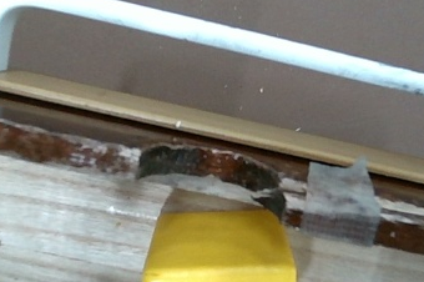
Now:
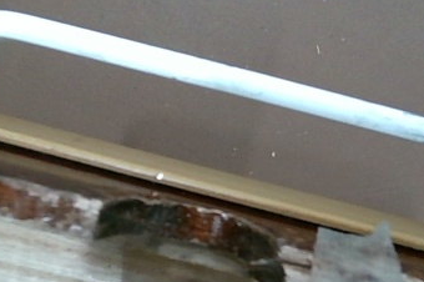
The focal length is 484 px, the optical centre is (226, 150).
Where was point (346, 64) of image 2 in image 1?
[327, 3]
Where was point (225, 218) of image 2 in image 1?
[235, 158]
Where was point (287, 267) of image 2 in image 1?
[287, 195]
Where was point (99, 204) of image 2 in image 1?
[138, 151]
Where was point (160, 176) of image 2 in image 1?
[178, 124]
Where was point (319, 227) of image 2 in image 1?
[310, 162]
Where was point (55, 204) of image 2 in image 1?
[104, 153]
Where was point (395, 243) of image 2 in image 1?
[371, 172]
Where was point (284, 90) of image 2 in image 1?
[280, 48]
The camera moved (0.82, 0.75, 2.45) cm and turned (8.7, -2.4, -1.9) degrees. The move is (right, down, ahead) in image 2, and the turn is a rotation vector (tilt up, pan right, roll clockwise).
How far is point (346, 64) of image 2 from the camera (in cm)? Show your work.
Same point in image 1: (327, 3)
Lens distortion: small
Without the rotation = (327, 3) rotated by (-8.7, 2.4, 1.9) degrees = (348, 83)
Shift in y = 83 - 64 = 19 px
Pixels from centre = 83 - 150 = -67 px
Depth = (focal length × move down - pixels from centre × move ahead) / shift = (484 × 0.75 - (-67) × 2.45) / 19 = (363 - (-164.15)) / 19 = 527.15 / 19 = 27.7 cm
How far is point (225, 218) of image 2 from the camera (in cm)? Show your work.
Same point in image 1: (235, 158)
Lens distortion: small
Without the rotation = (235, 158) rotated by (-8.7, 2.4, 1.9) degrees = (254, 233)
Shift in x = 254 - 225 = 29 px
Pixels from centre = 254 - 226 = 28 px
Depth = (focal length × move right - pixels from centre × move ahead) / shift = (484 × 0.82 - 28 × 2.45) / 29 = (396.88 - 68.6) / 29 = 328.28 / 29 = 11.3 cm
